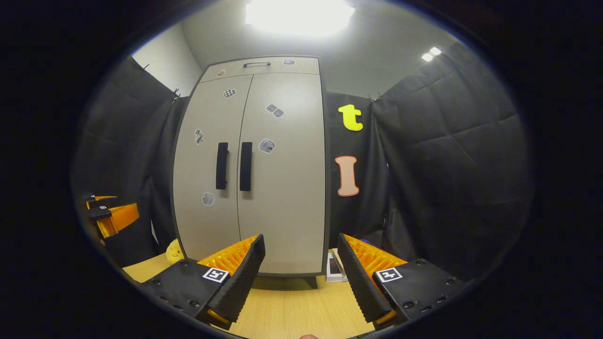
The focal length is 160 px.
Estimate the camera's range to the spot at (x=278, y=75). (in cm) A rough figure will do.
44
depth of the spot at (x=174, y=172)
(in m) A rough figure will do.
0.40
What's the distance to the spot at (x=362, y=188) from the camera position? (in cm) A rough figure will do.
107
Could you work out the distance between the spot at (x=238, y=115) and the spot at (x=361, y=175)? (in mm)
950
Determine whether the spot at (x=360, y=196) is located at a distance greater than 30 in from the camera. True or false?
True.
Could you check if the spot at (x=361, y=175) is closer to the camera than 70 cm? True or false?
False.
